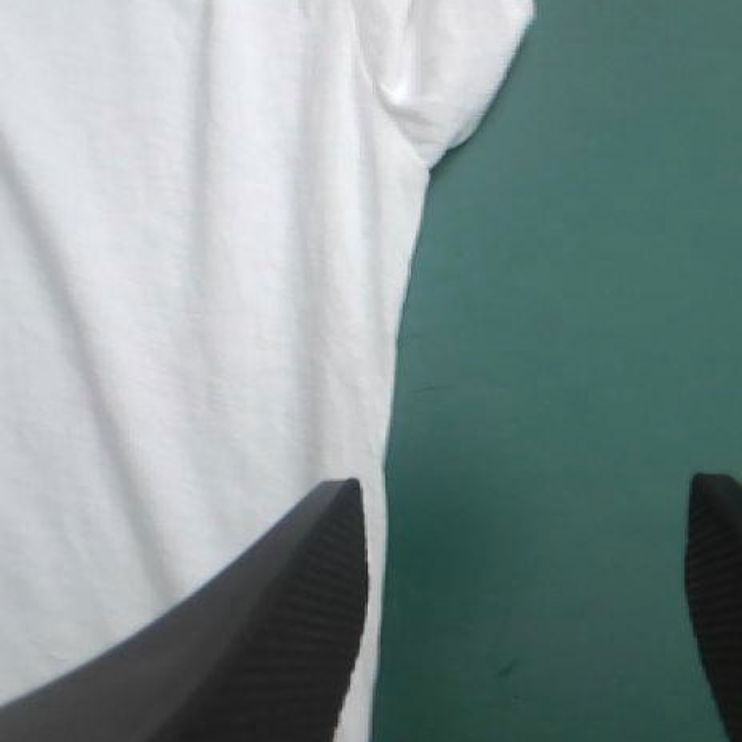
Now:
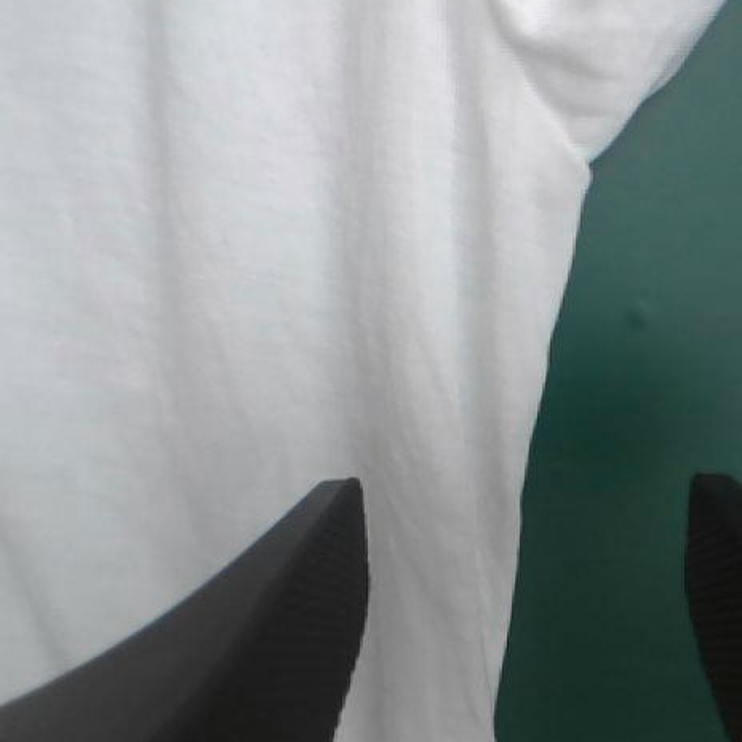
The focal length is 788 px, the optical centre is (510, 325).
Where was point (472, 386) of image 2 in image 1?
[367, 278]
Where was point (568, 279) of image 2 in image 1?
[419, 223]
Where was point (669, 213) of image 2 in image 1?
[470, 192]
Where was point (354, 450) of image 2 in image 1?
[300, 312]
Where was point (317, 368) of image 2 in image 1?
[280, 267]
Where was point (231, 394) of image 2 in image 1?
[230, 279]
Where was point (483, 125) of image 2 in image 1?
[373, 146]
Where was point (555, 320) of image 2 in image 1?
[412, 244]
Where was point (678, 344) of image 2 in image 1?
[478, 258]
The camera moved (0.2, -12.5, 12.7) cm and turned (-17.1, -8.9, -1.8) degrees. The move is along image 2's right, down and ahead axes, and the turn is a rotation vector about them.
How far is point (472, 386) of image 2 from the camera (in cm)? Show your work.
Match in image 1: (367, 278)
Lens distortion: small
With the camera's turn undone = (367, 278) rotated by (17.1, 8.9, 1.8) degrees = (492, 30)
Disparity in y = 30 - 386 = -356 px
Pixels from centre = 30 - 325 = -295 px
Depth = (focal length · move down - pixels from centre · move ahead) / disparity = (788 · (-12.5) - (-295) · 12.7) / (-356) = (-9850 - (-3746.5)) / (-356) = -6103.5 / (-356) = 17.1 cm
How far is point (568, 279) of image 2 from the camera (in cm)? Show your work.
Match in image 1: (419, 223)
Lens distortion: small
With the camera's turn undone = (419, 223) rotated by (17.1, 8.9, 1.8) degrees = (548, -34)
Disparity in y = -34 - 279 = -313 px
Pixels from centre = -34 - 325 = -359 px
Depth = (focal length · move down - pixels from centre · move ahead) / disparity = (788 · (-12.5) - (-359) · 12.7) / (-313) = (-9850 - (-4559.3)) / (-313) = -5290.7 / (-313) = 16.9 cm
